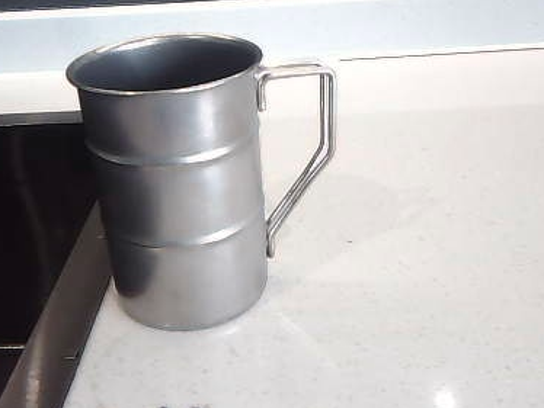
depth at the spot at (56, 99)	0.526 metres
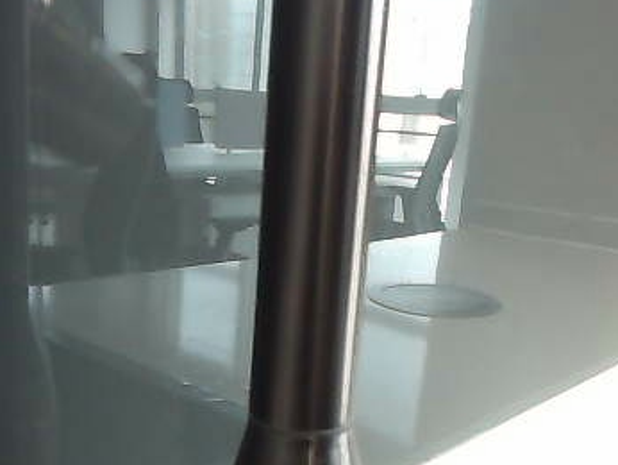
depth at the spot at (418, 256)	0.351 metres
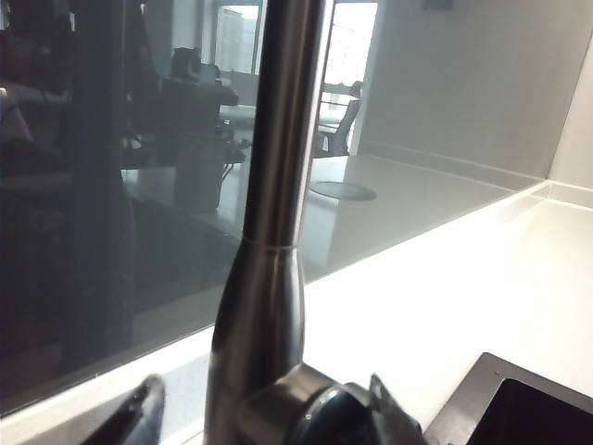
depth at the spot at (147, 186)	0.203 metres
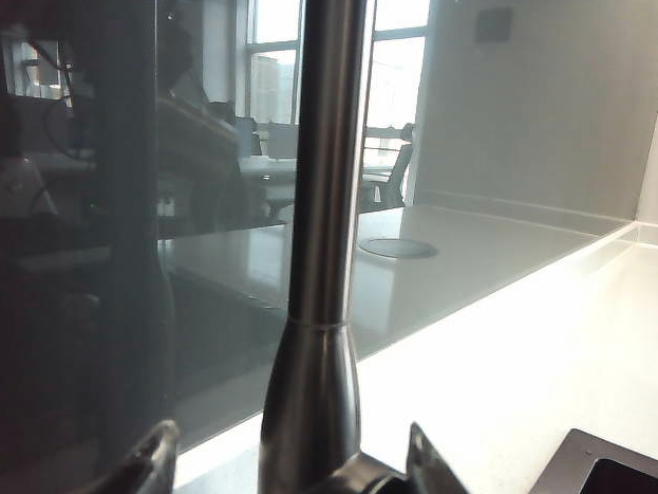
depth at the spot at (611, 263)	0.882 metres
